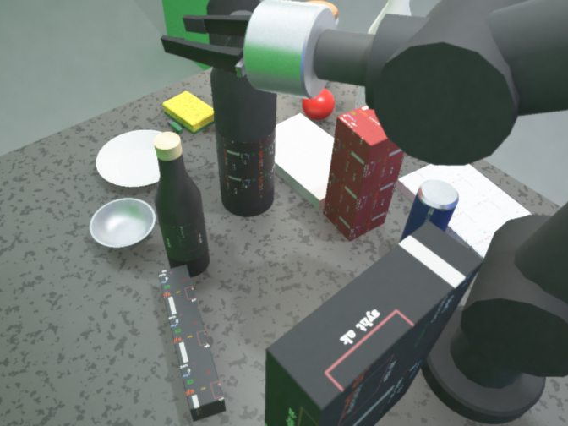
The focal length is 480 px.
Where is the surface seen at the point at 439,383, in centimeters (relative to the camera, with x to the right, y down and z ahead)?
(18.2, 19.9, 57.1)

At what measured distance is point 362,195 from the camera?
26.43 inches

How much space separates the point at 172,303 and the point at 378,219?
13.23 inches

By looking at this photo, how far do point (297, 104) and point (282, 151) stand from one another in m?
0.176

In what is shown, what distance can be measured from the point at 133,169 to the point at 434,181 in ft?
1.628

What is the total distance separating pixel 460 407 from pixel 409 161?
44.1 centimetres

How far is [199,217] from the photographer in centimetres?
61.6

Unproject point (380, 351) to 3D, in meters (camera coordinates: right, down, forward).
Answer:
(0.065, 0.094, 0.329)

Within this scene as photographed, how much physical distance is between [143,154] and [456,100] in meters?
0.622

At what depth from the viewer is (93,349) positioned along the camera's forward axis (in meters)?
0.613

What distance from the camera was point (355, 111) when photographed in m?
0.644

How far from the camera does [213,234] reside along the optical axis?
29.33 inches

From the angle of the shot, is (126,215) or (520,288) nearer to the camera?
(520,288)

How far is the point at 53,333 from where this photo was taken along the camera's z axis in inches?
24.60

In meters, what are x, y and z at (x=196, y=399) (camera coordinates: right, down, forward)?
(-0.098, 0.209, 0.537)

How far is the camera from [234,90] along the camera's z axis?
59.6cm

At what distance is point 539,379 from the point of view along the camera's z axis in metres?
0.576

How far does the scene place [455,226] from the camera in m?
0.748

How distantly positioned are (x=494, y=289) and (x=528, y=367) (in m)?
0.094
